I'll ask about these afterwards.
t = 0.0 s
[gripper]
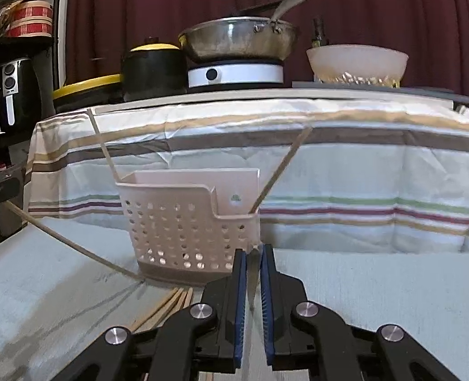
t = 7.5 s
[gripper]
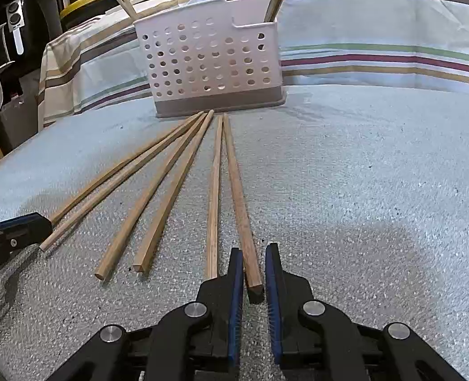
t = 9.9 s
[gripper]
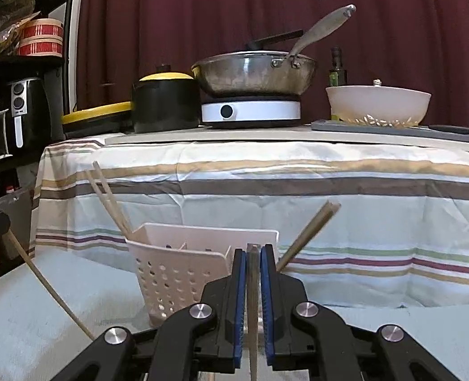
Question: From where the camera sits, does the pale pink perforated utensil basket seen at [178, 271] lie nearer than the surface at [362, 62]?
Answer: yes

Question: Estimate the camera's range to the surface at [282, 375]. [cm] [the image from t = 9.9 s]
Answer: roughly 27.0 cm

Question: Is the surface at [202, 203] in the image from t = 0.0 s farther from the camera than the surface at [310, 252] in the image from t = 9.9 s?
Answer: no

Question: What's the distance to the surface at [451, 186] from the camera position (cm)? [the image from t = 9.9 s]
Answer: roughly 34.6 cm

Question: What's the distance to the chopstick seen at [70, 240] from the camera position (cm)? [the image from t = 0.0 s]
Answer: roughly 46.4 cm

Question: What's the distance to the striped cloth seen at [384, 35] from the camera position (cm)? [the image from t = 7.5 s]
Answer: roughly 37.2 cm

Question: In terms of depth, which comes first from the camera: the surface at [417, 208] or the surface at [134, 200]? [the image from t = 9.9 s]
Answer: the surface at [417, 208]

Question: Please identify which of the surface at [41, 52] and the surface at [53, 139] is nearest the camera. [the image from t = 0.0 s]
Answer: the surface at [53, 139]

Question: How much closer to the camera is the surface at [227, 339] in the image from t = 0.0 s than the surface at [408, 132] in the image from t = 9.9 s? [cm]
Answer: 37.6 cm

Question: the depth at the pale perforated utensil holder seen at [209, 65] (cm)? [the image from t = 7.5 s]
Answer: roughly 31.8 cm

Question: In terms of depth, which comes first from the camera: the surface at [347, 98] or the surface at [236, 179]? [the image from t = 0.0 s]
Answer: the surface at [236, 179]

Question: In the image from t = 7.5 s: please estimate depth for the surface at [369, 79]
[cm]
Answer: roughly 42.8 cm

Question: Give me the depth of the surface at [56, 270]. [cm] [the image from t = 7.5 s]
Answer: roughly 15.1 cm

